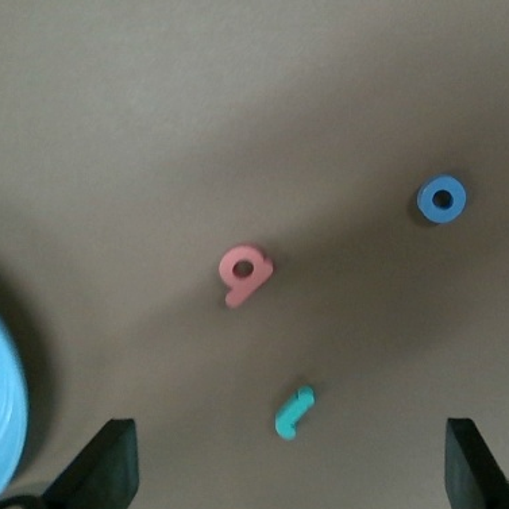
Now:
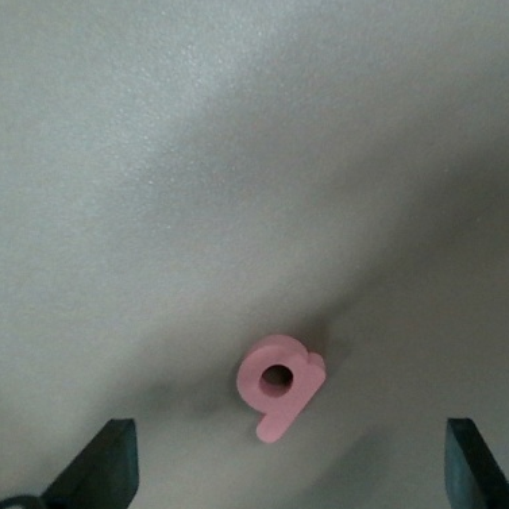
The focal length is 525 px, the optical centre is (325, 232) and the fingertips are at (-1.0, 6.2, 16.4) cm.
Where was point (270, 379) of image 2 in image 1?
[239, 268]
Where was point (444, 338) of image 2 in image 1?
[349, 263]
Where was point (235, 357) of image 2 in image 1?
[220, 252]
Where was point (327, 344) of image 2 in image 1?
[276, 253]
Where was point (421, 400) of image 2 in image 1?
[334, 300]
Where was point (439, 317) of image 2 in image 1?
[347, 250]
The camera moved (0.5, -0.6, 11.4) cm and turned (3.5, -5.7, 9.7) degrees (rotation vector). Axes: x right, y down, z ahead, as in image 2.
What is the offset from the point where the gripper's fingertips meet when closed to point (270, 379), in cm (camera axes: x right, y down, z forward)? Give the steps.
Match in image 1: (239, 268)
Lens distortion: small
With the camera's turn undone = (239, 268) rotated by (-3.5, 5.7, -9.7) degrees = (301, 309)
Parallax in y = 309 − 379 = -70 px
Pixels from centre = 309 − 232 = 77 px
Depth = (focal length × move down − pixels from centre × move ahead) ÷ parallax = (525 × (-0.6) − 77 × 11.4) ÷ (-70) = (-315 − 877.8) ÷ (-70) = -1192.8 ÷ (-70) = 17.0 cm
Right of the camera = (x − centre x) × depth ÷ focal length = (270 − 325) × 17.0 ÷ 525 = -1.8 cm
Down from the camera = (y − centre y) × depth ÷ focal length = (379 − 232) × 17.0 ÷ 525 = 4.8 cm
Offset = (right, down, depth) − fingertips = (-1.8, 4.8, 17.0) − (-1.0, 6.2, 16.4) = (-0.8, -1.4, 0.6) cm
Between the fingers? maybe
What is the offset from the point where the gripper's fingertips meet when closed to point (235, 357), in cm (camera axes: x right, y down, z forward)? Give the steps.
Match in image 1: (220, 252)
Lens distortion: small
With the camera's turn undone = (220, 252) rotated by (-3.5, 5.7, -9.7) degrees = (280, 296)
Parallax in y = 296 − 357 = -61 px
Pixels from centre = 296 − 232 = 64 px
Depth = (focal length × move down − pixels from centre × move ahead) ÷ parallax = (525 × (-0.6) − 64 × 11.4) ÷ (-61) = (-315 − 729.6) ÷ (-61) = -1044.6 ÷ (-61) = 17.1 cm
Right of the camera = (x − centre x) × depth ÷ focal length = (235 − 325) × 17.1 ÷ 525 = -2.9 cm
Down from the camera = (y − centre y) × depth ÷ focal length = (357 − 232) × 17.1 ÷ 525 = 4.1 cm
Offset = (right, down, depth) − fingertips = (-2.9, 4.1, 17.1) − (-1.0, 6.2, 16.4) = (-1.9, -2.1, 0.7) cm
Between the fingers? no
